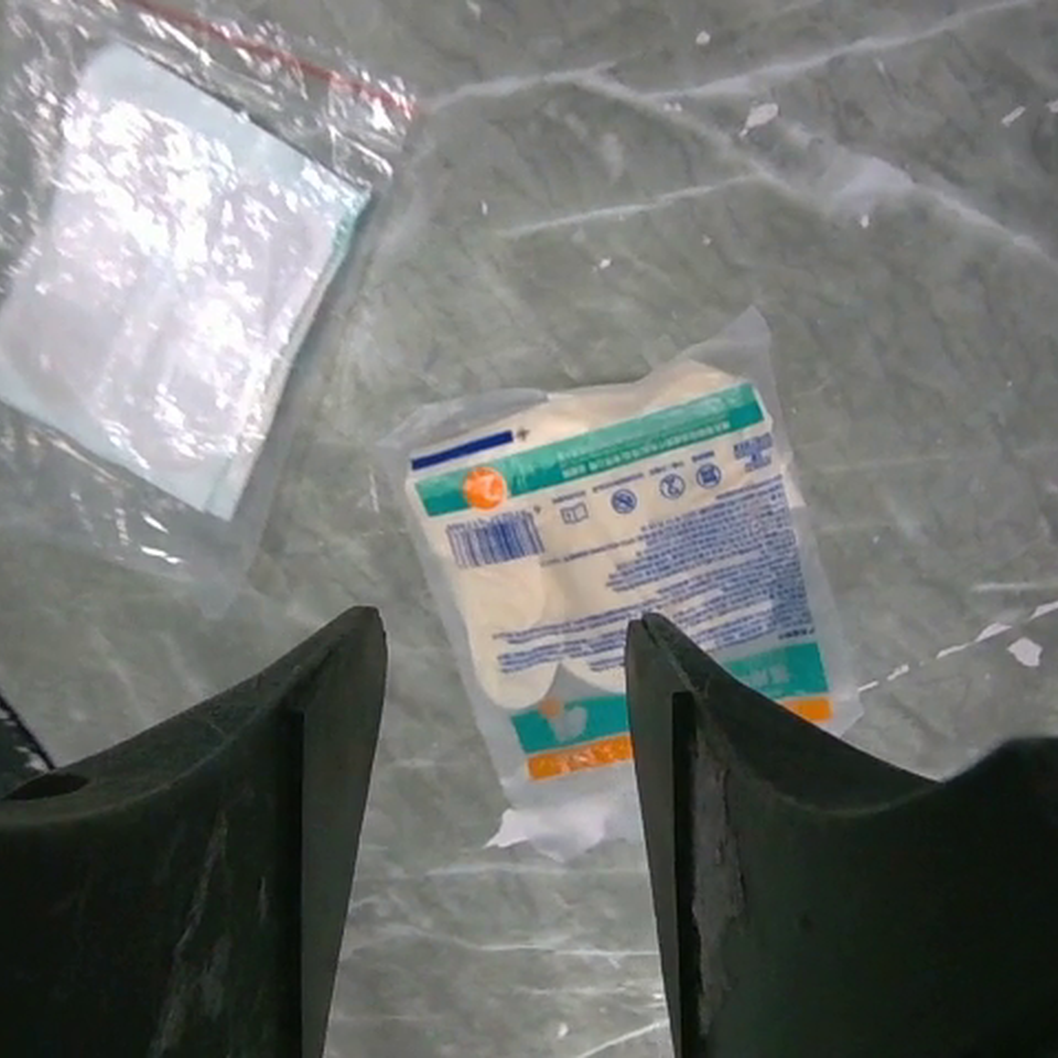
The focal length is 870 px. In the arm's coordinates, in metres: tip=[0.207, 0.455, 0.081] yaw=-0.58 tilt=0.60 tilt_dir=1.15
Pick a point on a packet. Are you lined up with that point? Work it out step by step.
Packet: at (576, 512)
Going straight down, the gripper lands at: (552, 515)
Gap right in the picture ≈ 0.006 m
Gap up in the picture ≈ 0.002 m
Picture right, in the arm's axes = (cos(yaw), sin(yaw)) = (cos(-0.58), sin(-0.58)) = (0.836, -0.548)
Picture up, in the arm's axes = (-sin(yaw), cos(yaw)) = (0.548, 0.836)
Move = gap right * picture right + gap up * picture up = 0.006 * (0.836, -0.548) + 0.002 * (0.548, 0.836) = (0.006, -0.002) m
Goal = tip + move = (0.207, 0.455) + (0.006, -0.002) = (0.213, 0.453) m
Length of the move = sqrt(0.006^2 + (-0.002)^2) = 0.006 m
Lined up (within 0.02 m)? 0.006 < 0.02, so yes
